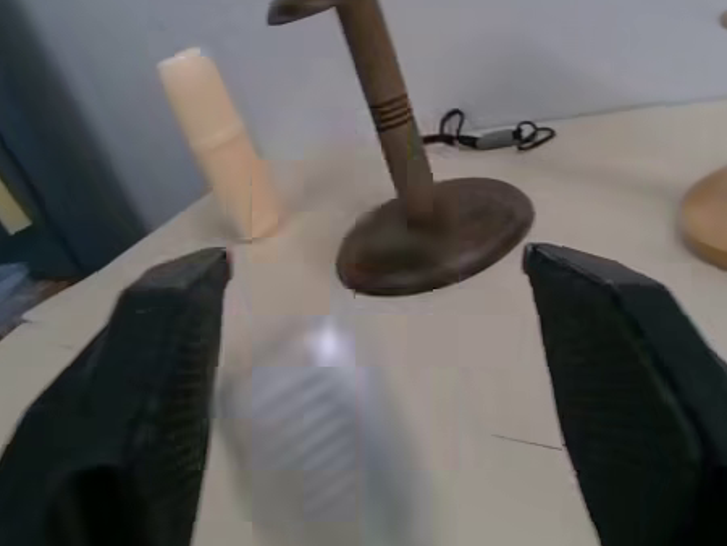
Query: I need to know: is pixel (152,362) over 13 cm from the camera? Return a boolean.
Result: False
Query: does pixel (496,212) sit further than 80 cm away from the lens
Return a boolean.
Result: False
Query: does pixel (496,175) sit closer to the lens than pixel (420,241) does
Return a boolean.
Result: False
